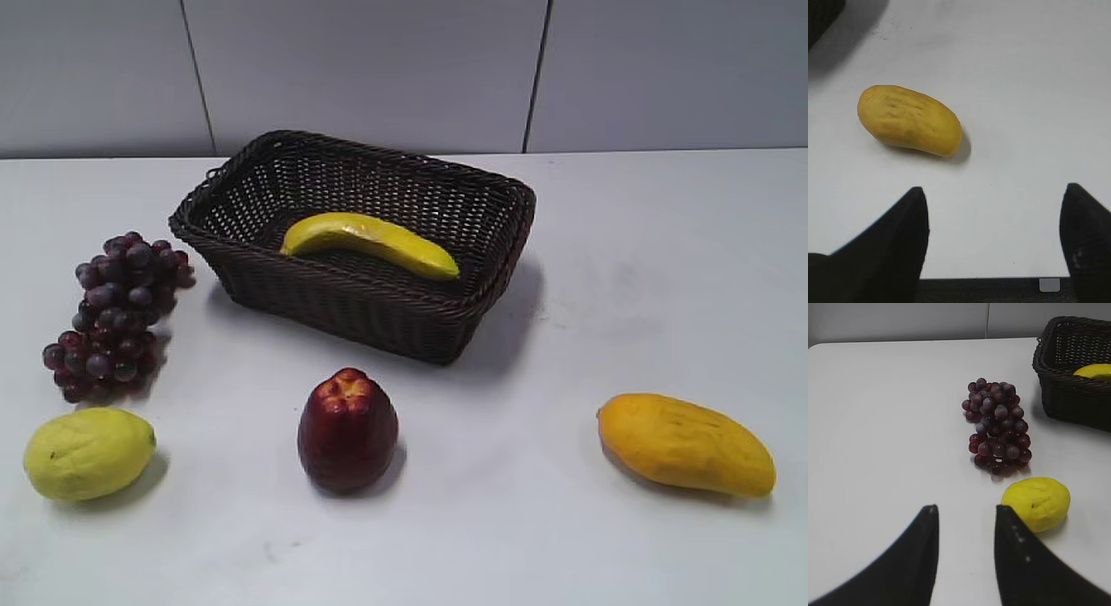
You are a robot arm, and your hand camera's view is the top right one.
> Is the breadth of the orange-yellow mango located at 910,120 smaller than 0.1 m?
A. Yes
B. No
A
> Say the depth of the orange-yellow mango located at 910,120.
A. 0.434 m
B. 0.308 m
B
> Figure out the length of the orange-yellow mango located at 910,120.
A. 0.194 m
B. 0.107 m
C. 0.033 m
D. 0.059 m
B
